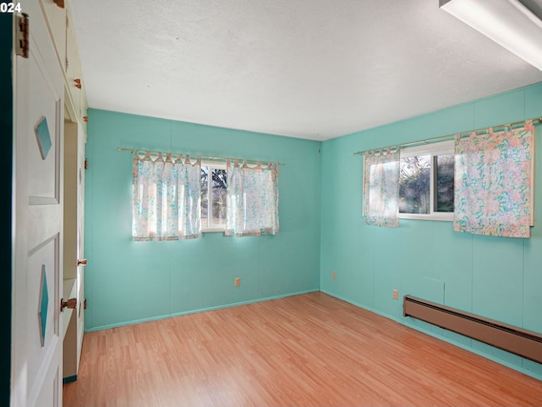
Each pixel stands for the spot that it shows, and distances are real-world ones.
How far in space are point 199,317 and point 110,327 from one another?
3.17ft

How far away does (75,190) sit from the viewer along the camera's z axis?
2.27 meters

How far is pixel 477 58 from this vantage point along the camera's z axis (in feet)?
6.76

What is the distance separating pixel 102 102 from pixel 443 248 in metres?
3.88

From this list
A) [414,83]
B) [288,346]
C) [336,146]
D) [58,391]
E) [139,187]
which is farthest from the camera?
[336,146]

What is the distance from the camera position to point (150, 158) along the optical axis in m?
3.60

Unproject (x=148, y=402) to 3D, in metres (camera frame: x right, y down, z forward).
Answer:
(-0.87, 1.42, 2.18)

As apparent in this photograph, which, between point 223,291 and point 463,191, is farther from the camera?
point 223,291

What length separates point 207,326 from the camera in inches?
138

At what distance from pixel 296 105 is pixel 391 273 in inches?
91.8

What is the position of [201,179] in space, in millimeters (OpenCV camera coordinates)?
(-909, -314, 4006)

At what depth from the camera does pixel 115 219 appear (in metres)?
3.49

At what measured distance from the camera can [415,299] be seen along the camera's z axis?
3278mm

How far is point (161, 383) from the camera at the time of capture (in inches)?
95.1

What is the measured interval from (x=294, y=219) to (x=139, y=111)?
2590mm

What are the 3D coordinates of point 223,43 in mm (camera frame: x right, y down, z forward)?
(-303, -1030, 1952)

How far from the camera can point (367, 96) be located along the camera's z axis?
285 centimetres

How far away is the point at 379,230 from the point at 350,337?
141cm

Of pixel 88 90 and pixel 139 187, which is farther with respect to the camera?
pixel 139 187

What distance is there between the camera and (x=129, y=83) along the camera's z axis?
105 inches

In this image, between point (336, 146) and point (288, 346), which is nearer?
point (288, 346)

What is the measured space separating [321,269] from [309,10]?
13.1ft

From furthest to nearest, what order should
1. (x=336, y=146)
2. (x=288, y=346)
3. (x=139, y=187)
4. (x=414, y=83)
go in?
1. (x=336, y=146)
2. (x=139, y=187)
3. (x=288, y=346)
4. (x=414, y=83)
